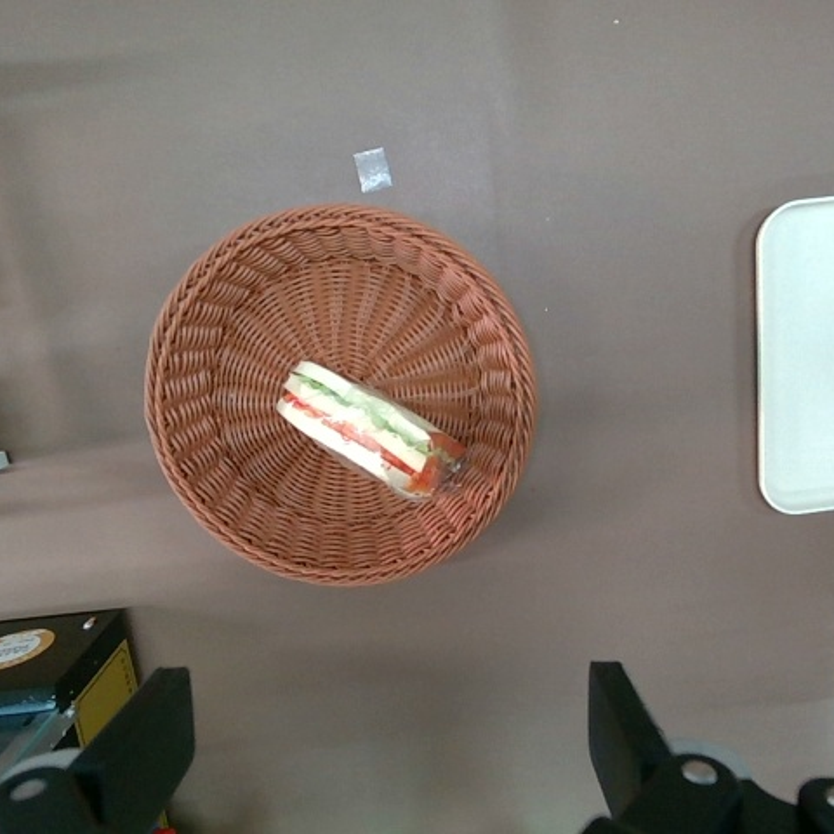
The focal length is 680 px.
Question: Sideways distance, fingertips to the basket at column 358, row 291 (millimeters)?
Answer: Left 47 millimetres.

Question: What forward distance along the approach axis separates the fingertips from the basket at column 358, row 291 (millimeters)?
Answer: 394 millimetres.

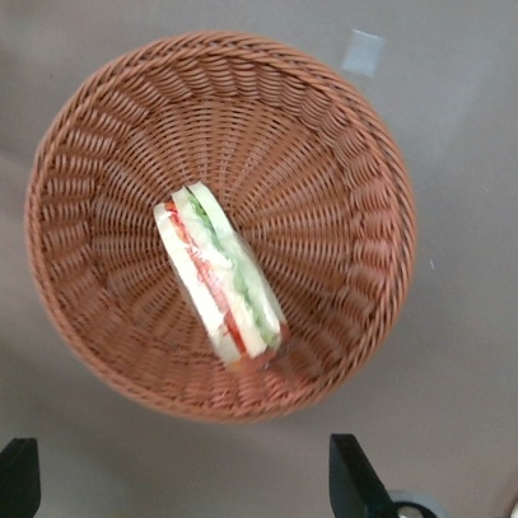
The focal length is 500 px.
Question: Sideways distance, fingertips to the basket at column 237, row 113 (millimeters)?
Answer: Right 29 millimetres.

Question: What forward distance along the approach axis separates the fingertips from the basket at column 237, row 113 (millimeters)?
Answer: 252 millimetres.

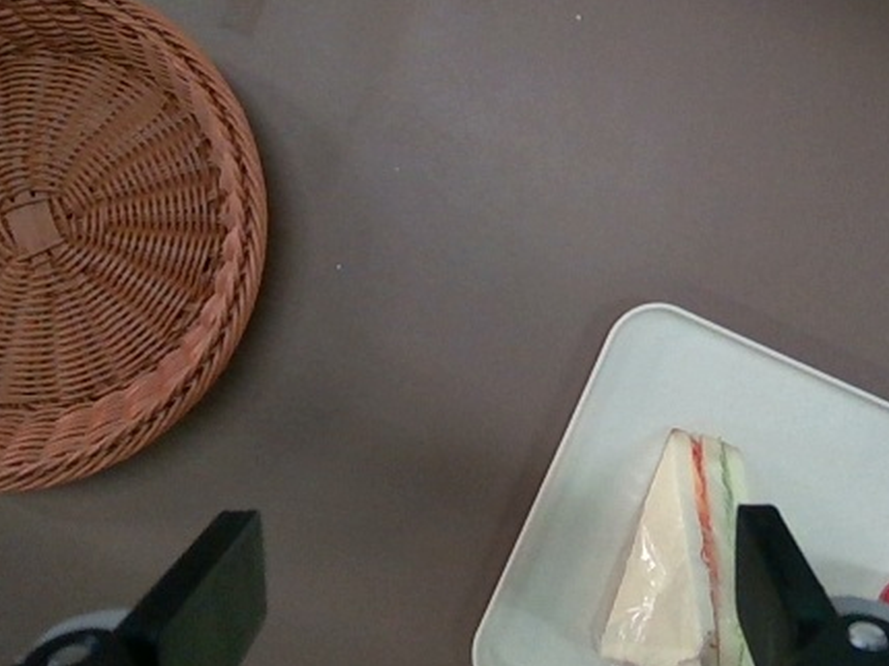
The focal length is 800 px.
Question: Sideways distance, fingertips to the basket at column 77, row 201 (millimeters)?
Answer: Left 278 millimetres.

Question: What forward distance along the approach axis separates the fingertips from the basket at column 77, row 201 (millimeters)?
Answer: 334 millimetres.

